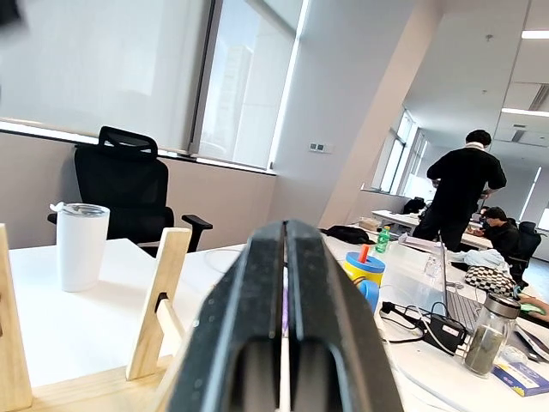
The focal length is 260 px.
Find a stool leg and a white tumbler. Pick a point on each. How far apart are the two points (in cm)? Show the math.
Stool leg: at (160, 300), depth: about 25.0 cm
White tumbler: at (81, 244), depth: about 51.3 cm
Difference in the image plane: about 27.7 cm
Depth difference = 51.3 - 25.0 = 26.3 cm
Total distance = sqrt(difference in the image plane^2 + depth difference^2) = sqrt(27.7^2 + 26.3^2) = 38.2 cm
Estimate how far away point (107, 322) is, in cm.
48.1
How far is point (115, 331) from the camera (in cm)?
46.3
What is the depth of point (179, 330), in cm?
22.6
